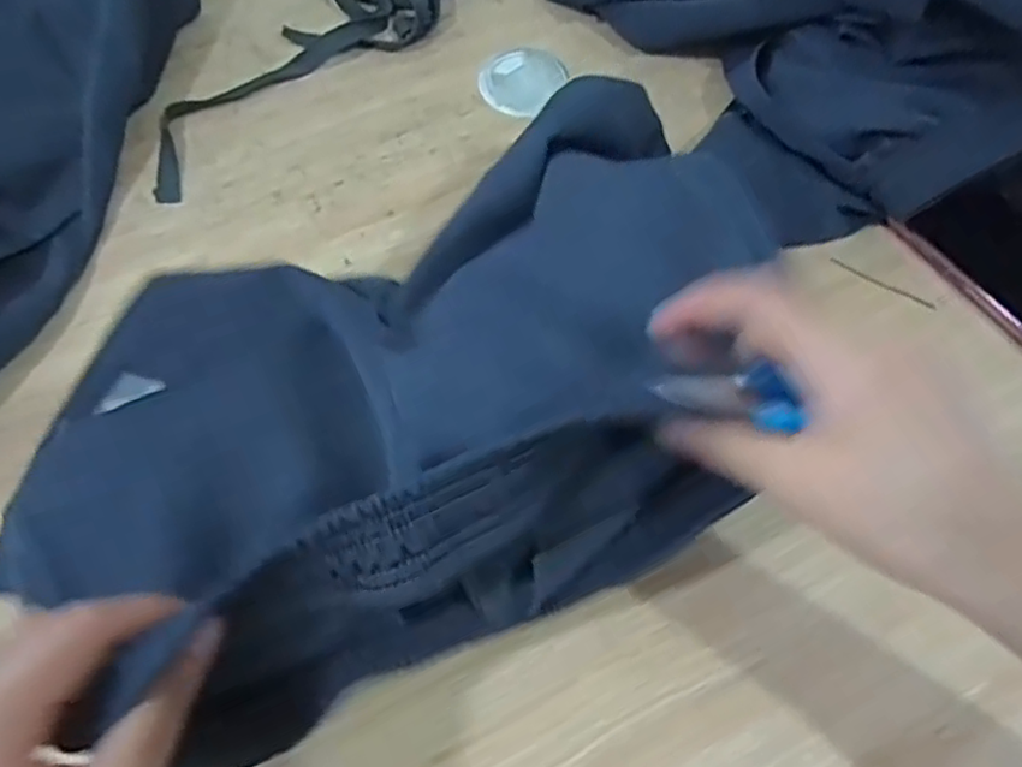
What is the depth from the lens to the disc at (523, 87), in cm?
54.5
